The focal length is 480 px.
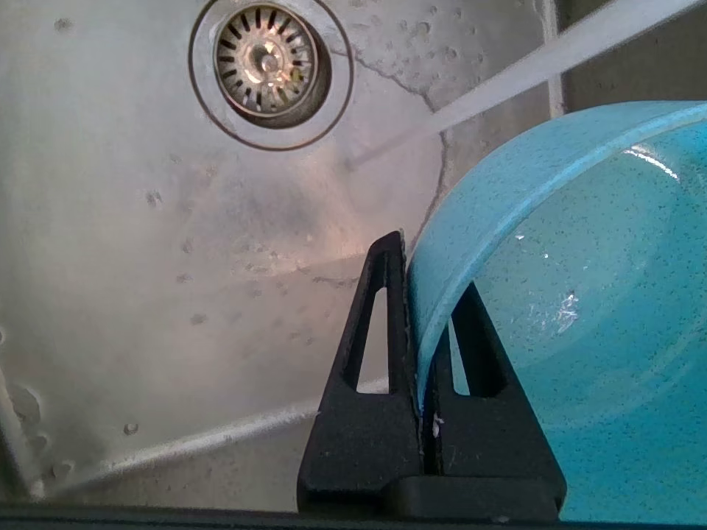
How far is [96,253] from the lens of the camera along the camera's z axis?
35.2cm

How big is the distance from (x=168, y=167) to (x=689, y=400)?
340 mm

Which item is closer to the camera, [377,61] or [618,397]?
[618,397]

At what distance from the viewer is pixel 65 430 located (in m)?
0.361

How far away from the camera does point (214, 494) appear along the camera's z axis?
38.1cm

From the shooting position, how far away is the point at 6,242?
1.098ft

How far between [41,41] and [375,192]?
10.08 inches

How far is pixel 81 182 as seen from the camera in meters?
0.342

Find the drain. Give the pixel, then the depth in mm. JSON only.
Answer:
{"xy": [268, 62], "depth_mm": 367}

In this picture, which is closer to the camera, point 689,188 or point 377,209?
point 689,188

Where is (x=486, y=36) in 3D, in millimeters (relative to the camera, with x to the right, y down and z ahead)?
(116, -197, 416)

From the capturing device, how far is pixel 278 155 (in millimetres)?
381

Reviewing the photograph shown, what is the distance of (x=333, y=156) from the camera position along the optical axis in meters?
0.394

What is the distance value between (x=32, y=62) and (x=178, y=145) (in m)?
0.101

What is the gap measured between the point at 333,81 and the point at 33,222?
241 mm

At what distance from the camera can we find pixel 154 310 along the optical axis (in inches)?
14.60

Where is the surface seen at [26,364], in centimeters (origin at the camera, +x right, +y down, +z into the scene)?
(-23.5, 7.1, 34.9)
